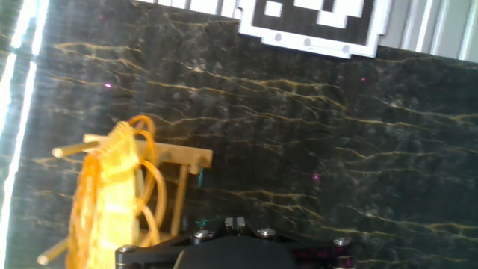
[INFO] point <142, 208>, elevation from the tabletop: 18.3cm
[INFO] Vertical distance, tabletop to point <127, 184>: 17.4cm
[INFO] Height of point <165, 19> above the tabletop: 0.0cm
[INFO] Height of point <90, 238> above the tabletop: 16.7cm
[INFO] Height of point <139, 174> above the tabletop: 16.7cm
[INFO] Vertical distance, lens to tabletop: 43.3cm
